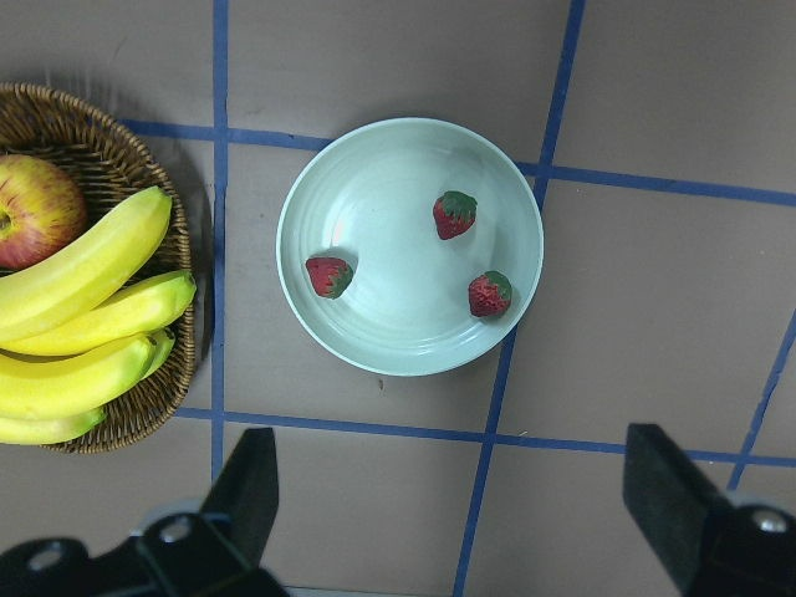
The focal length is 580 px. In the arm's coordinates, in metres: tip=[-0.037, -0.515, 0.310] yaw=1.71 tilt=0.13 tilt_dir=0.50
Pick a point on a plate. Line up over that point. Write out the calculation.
Plate: at (398, 187)
Where the gripper would land: (412, 221)
Error right in the picture ≈ -0.011 m
Error up in the picture ≈ 0.026 m
Picture right, in the arm's axes = (cos(yaw), sin(yaw)) = (cos(1.71), sin(1.71)) = (-0.139, 0.990)
Picture up, in the arm's axes = (-sin(yaw), cos(yaw)) = (-0.990, -0.139)
Move = error right × picture right + error up × picture up = -0.011 × (-0.139, 0.990) + 0.026 × (-0.990, -0.139) = (-0.024, -0.015) m
Target = tip + move = (-0.037, -0.515) + (-0.024, -0.015) = (-0.061, -0.530) m
Distance to move = √((-0.024)² + (-0.015)²) = 0.028 m
Already lined up (within 0.02 m)? 0.028 ≥ 0.02, so no
